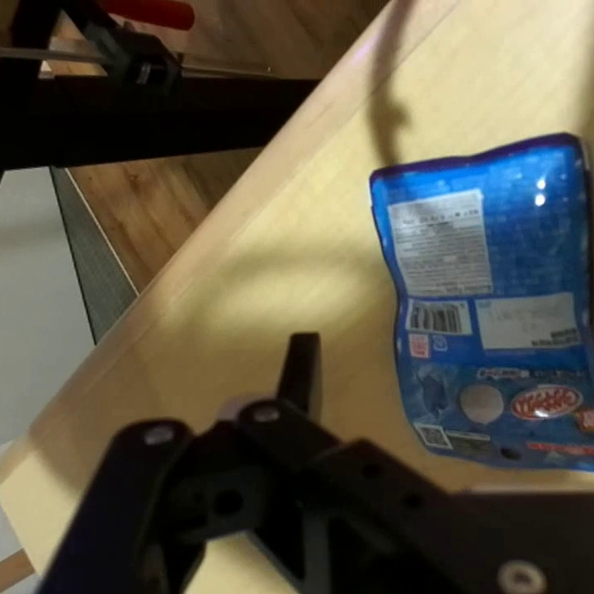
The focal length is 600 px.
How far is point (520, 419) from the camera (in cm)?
21.8
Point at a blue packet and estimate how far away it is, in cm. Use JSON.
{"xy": [520, 264], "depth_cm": 20.1}
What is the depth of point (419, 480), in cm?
9.0
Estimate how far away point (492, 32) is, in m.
0.20
